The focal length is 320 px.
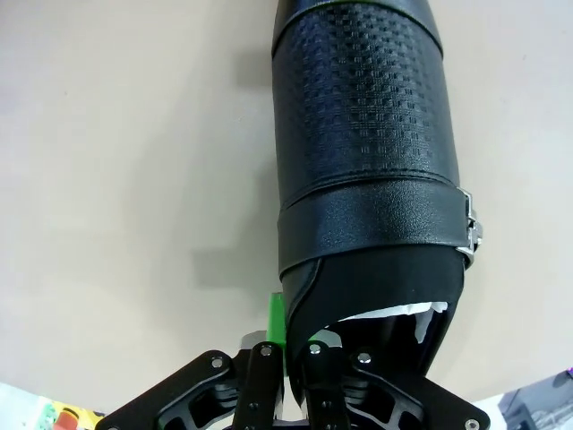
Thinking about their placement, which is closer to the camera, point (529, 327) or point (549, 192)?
point (549, 192)

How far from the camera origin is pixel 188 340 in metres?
0.215

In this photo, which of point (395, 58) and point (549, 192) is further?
point (549, 192)

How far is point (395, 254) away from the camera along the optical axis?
9.6cm

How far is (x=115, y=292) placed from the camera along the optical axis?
19.7 cm

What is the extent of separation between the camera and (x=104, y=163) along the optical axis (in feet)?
0.543

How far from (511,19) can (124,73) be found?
23.9cm

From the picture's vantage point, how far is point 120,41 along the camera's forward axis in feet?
0.464

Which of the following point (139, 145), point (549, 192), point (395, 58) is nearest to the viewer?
point (395, 58)

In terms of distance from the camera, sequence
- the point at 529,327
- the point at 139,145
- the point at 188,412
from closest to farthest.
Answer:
1. the point at 188,412
2. the point at 139,145
3. the point at 529,327

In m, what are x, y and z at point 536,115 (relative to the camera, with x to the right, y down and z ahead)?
(0.173, -0.072, 0.169)

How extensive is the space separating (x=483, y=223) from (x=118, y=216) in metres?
0.238

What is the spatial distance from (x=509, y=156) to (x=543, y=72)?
0.070 m

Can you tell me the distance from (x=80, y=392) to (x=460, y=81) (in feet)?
1.312

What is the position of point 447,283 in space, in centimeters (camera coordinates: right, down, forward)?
(5.4, 2.1, 9.8)

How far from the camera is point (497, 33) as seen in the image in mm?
148

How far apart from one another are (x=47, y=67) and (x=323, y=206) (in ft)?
0.590

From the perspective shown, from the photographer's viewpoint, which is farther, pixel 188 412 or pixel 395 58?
pixel 395 58

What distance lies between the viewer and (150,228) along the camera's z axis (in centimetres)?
18.2

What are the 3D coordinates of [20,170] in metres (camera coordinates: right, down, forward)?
(-0.175, -0.032, 0.161)

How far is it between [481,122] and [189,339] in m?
0.243

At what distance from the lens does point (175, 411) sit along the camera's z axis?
0.079 m

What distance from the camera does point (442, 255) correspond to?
99 mm
